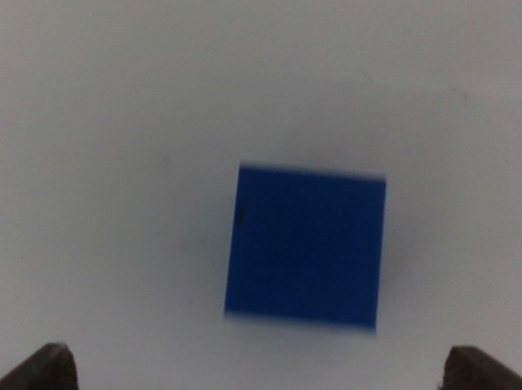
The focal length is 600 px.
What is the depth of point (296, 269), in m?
0.20
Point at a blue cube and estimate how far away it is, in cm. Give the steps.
Location: (307, 228)
Endpoints: (231, 239), (381, 253)
Size in pixels = √((381 − 231)² + (253 − 239)²) = 151 px
Real size ≈ 4.9 cm
Depth = focal length × real size / size in pixels = 600 × 4.9 / 151 = 19.5 cm
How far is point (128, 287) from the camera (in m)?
0.25
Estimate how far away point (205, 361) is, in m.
0.24
